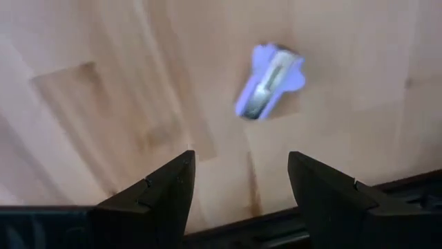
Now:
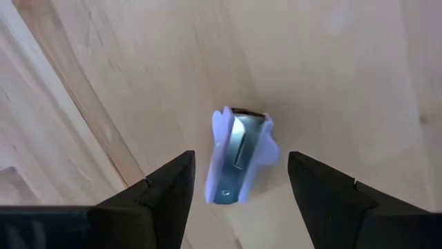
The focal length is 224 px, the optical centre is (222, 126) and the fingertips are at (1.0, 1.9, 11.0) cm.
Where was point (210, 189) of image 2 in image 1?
[240, 106]
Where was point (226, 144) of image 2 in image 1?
[263, 72]
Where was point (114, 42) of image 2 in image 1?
out of view
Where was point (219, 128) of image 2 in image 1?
[259, 58]
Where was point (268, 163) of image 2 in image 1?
[292, 90]
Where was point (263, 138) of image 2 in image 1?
[292, 71]
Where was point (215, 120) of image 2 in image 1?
[256, 53]
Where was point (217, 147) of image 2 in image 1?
[254, 73]
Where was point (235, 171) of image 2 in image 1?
[264, 94]
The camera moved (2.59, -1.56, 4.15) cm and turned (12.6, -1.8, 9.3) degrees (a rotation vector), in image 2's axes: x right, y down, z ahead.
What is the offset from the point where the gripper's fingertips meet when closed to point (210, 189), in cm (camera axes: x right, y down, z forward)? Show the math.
Match in image 1: (240, 106)
Lens distortion: small
Corrected for the turn = (240, 106) rotated by (-12.6, 1.8, -9.3) degrees = (248, 152)
Shift in x = 248 - 210 = 38 px
Pixels from centre = 248 - 222 = 26 px
Depth = (focal length × move right - pixels from centre × move ahead) / shift = (224 × 2.59 - 26 × 4.15) / 38 = (580.16 - 107.9) / 38 = 472.26 / 38 = 12.4 cm
Right of the camera = (x - centre x) × depth / focal length = (210 - 222) × 12.4 / 224 = -0.7 cm
Down from the camera = (y - centre y) × depth / focal length = (189 - 126) × 12.4 / 224 = 3.5 cm
Offset = (right, down, depth) - fingertips = (-0.7, 3.5, 12.4) - (1.0, 1.9, 11.0) = (-1.7, 1.6, 1.4) cm
Would closing now pinch that exact spot? no
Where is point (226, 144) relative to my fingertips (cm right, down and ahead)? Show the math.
Match in image 1: (263, 72)
Lens distortion: small
Corrected for the turn = (263, 72) rotated by (-12.6, 1.8, -9.3) degrees = (264, 116)
Shift in x = 264 - 226 = 38 px
Pixels from centre = 264 - 222 = 42 px
Depth = (focal length × move right - pixels from centre × move ahead) / shift = (224 × 2.59 - 42 × 4.15) / 38 = (580.16 - 174.3) / 38 = 405.86 / 38 = 10.7 cm
Right of the camera = (x - centre x) × depth / focal length = (226 - 222) × 10.7 / 224 = 0.2 cm
Down from the camera = (y - centre y) × depth / focal length = (144 - 126) × 10.7 / 224 = 0.9 cm
Offset = (right, down, depth) - fingertips = (0.2, 0.9, 10.7) - (1.0, 1.9, 11.0) = (-0.8, -1.0, -0.3) cm
Would closing now pinch that exact spot? maybe
